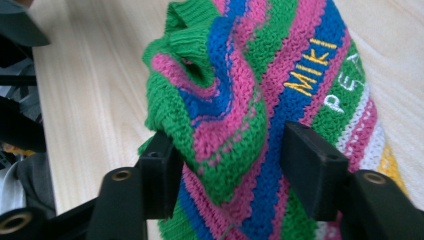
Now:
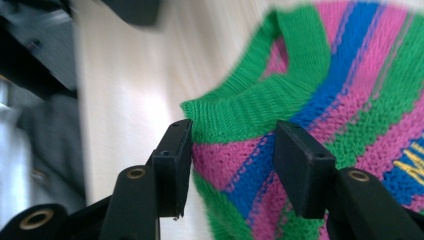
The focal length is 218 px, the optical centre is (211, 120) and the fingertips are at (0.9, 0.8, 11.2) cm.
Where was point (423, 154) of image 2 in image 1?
[305, 71]
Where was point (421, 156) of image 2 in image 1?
[304, 73]
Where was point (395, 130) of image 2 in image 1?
[280, 56]
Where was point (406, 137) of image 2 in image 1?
[290, 60]
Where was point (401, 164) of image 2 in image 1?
[290, 84]
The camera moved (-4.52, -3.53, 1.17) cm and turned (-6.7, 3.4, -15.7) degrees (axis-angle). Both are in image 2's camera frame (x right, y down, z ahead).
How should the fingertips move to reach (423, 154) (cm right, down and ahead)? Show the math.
Same point in image 1: (305, 71)
Lens distortion: small
Corrected for the turn = (305, 71) rotated by (6.7, -3.4, 15.7) degrees = (306, 71)
Disparity in x = 306 - 423 = -117 px
Pixels from centre = 306 - 211 = 95 px
Depth = (focal length × move right - pixels from centre × move ahead) / disparity = (218 × (-4.52) - 95 × 1.17) / (-117) = (-985.36 - 111.15) / (-117) = -1096.51 / (-117) = 9.4 cm
Right of the camera = (x - centre x) × depth / focal length = (423 - 211) × 9.4 / 218 = 9.1 cm
Down from the camera = (y - centre y) × depth / focal length = (154 - 120) × 9.4 / 218 = 1.5 cm
From the fingertips = (right, down, depth) - fingertips = (9.1, 1.5, 9.4) - (0.9, 0.8, 11.2) = (8.2, 0.7, -1.8) cm
Between the fingers? no
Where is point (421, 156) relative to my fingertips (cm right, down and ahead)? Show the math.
Same point in image 1: (304, 73)
Lens distortion: small
Corrected for the turn = (304, 73) rotated by (6.7, -3.4, 15.7) degrees = (304, 73)
Disparity in x = 304 - 421 = -117 px
Pixels from centre = 304 - 211 = 93 px
Depth = (focal length × move right - pixels from centre × move ahead) / disparity = (218 × (-4.52) - 93 × 1.17) / (-117) = (-985.36 - 108.81) / (-117) = -1094.17 / (-117) = 9.4 cm
Right of the camera = (x - centre x) × depth / focal length = (421 - 211) × 9.4 / 218 = 9.1 cm
Down from the camera = (y - centre y) × depth / focal length = (156 - 120) × 9.4 / 218 = 1.6 cm
From the fingertips = (right, down, depth) - fingertips = (9.1, 1.6, 9.4) - (0.9, 0.8, 11.2) = (8.2, 0.8, -1.8) cm
Between the fingers? no
